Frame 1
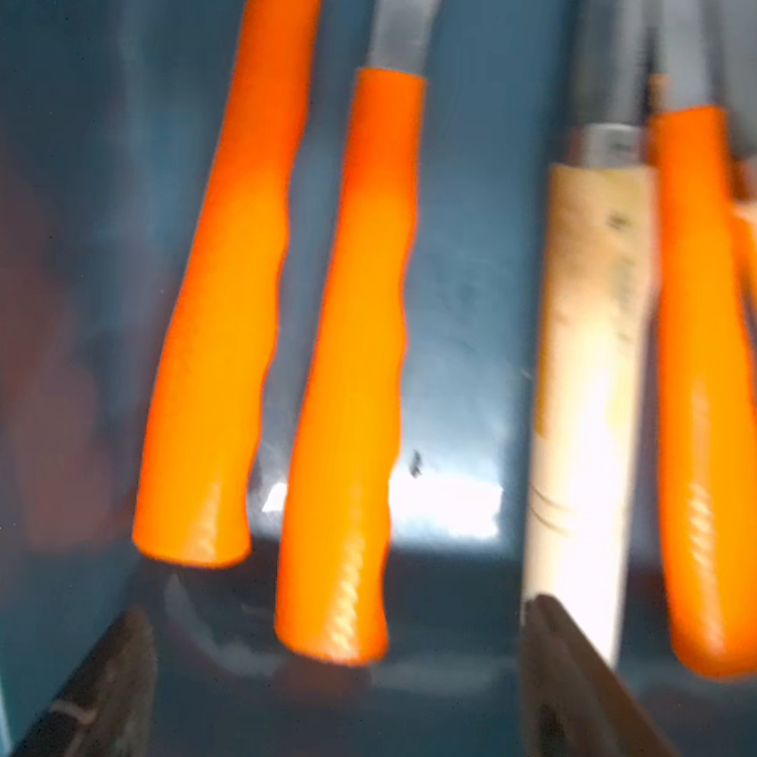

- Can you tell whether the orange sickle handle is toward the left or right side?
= left
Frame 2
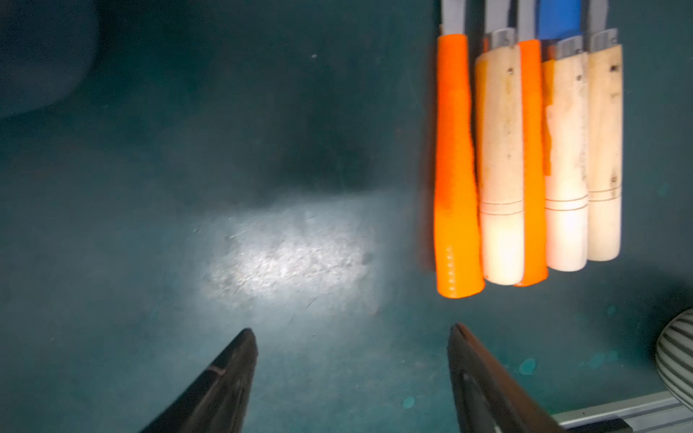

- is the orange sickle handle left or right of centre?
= right
